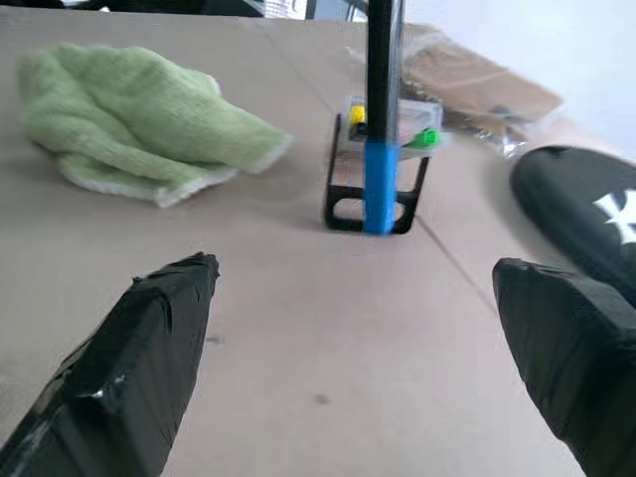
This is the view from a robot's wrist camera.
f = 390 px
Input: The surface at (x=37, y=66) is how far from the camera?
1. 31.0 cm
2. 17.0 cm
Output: 1
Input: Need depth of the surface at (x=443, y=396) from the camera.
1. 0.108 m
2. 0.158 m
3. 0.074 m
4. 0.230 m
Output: 4
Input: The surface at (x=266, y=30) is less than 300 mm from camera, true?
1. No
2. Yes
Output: 1
